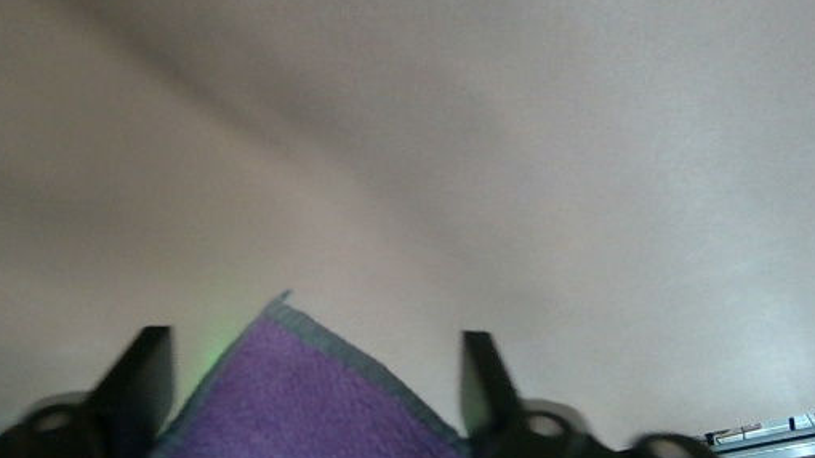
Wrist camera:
### How far are the gripper fingertips from the towel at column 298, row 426, in centimetres? Answer in a sentence.
That's about 1.5cm.

